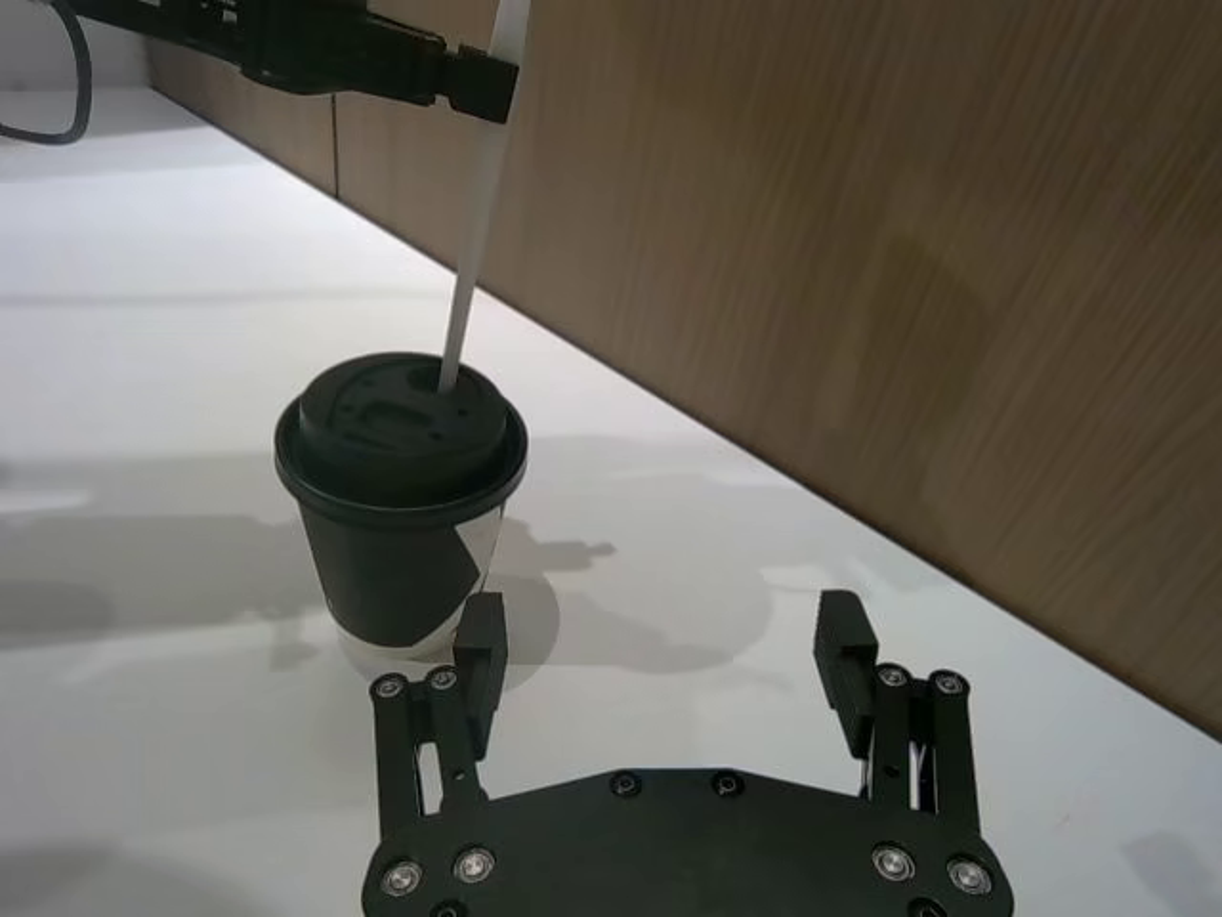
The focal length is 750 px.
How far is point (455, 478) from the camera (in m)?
0.254
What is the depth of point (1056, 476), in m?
0.353
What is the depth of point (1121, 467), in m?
0.332
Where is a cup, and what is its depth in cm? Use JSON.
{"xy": [401, 472], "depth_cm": 24.5}
